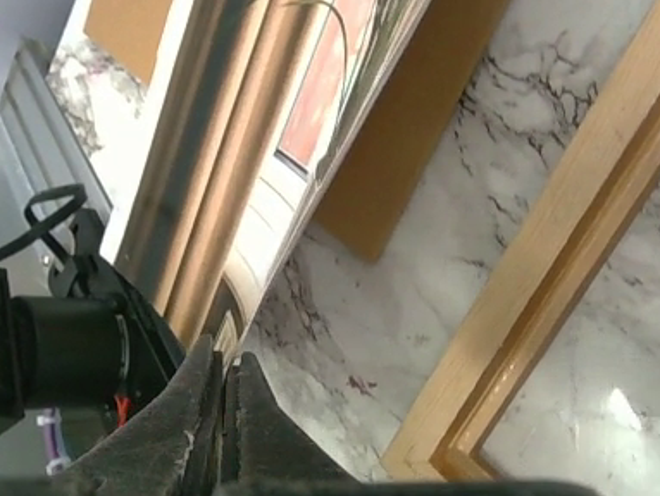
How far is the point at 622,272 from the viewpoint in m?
0.20

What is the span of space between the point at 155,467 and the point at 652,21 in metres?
0.17

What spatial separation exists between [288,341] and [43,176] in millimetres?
290

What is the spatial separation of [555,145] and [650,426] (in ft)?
0.29

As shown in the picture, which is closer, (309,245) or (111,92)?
(309,245)

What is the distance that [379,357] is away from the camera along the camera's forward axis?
261 millimetres

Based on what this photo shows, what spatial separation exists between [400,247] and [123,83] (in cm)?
24.5

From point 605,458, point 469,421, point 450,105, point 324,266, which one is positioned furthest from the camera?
point 324,266

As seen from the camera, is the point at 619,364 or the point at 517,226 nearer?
the point at 619,364

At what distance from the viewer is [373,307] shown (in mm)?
266

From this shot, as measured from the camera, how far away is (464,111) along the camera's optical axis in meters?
0.25

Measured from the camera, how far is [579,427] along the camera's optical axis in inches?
8.18

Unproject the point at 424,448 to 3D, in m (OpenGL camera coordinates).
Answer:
(0.031, -0.066, -0.221)

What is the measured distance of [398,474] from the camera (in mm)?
230

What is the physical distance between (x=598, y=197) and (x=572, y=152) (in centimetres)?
1.4

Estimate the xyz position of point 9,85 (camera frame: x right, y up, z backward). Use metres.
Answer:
(-0.270, 0.138, -0.550)

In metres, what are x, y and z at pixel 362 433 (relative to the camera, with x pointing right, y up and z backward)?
(0.012, -0.073, -0.264)

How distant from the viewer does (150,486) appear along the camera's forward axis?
0.242 ft

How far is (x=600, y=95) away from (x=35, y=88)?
45.3 centimetres

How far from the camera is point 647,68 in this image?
0.19 m

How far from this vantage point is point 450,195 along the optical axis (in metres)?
0.25

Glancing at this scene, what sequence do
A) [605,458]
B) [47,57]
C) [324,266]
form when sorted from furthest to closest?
[47,57]
[324,266]
[605,458]

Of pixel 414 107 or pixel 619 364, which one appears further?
pixel 414 107
